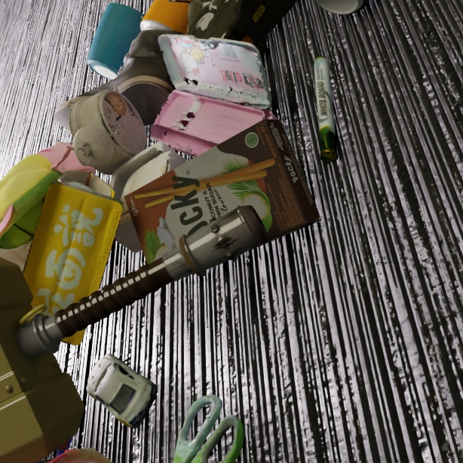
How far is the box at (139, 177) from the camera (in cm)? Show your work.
Edges: (164, 144), (116, 239)
True span across the line of sight ~ 12.6 cm
Apparent span = sqrt((164 - 116)**2 + (239 - 144)**2) = 106 px
Focal length ~ 690 px
Depth = focal length * true span / apparent span = 690 * 12.6 / 106 = 82.0 cm
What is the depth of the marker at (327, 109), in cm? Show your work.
Edges: (319, 56), (329, 162)
True span across the line of sight ~ 10.7 cm
Apparent span = sqrt((329 - 319)**2 + (162 - 56)**2) = 106 px
Depth = focal length * true span / apparent span = 690 * 10.7 / 106 = 69.7 cm
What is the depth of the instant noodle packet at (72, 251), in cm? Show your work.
Edges: (91, 172), (48, 314)
True span across the line of sight ~ 17.4 cm
Apparent span = sqrt((91 - 48)**2 + (314 - 172)**2) = 148 px
Depth = focal length * true span / apparent span = 690 * 17.4 / 148 = 81.1 cm
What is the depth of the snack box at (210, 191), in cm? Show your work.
Edges: (135, 233), (299, 166)
True span across the line of sight ~ 17.4 cm
Apparent span = sqrt((299 - 135)**2 + (233 - 166)**2) = 177 px
Depth = focal length * true span / apparent span = 690 * 17.4 / 177 = 67.8 cm
